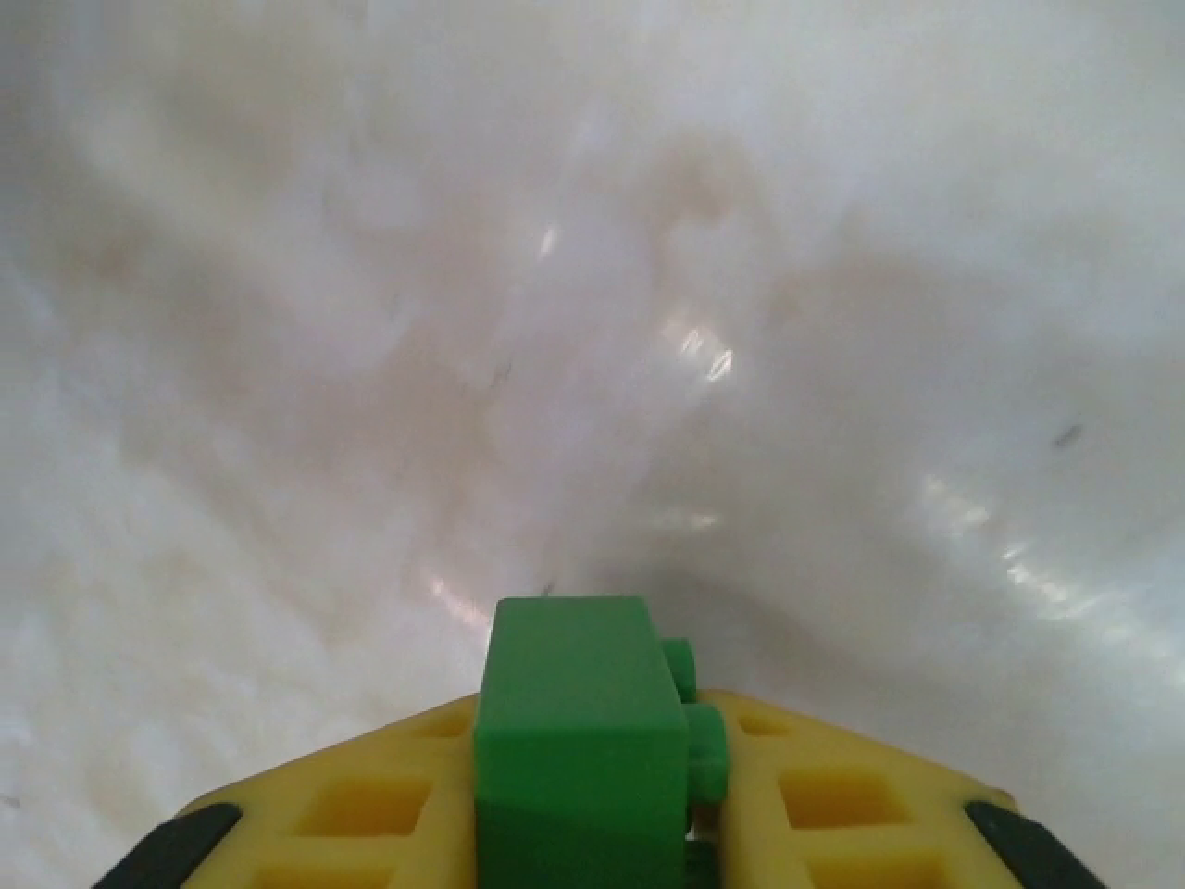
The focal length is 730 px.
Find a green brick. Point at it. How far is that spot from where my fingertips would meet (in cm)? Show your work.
Where the fingertips would meet: pixel (597, 727), depth ≈ 9.3 cm
Green brick: pixel (576, 738), depth ≈ 6.5 cm
Ahead = object depth - fingertip depth = 6.5 - 9.3 = -2.8 cm
Right of the fingertips ≈ -0.2 cm
Down from the fingertips ≈ -1.0 cm
Total distance = √(ahead² + right² + down²) = √((-2.8)² + (-0.2)² + (-1.0)²) = 3.0 cm
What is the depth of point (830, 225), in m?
0.103
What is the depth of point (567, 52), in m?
0.111
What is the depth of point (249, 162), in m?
0.129
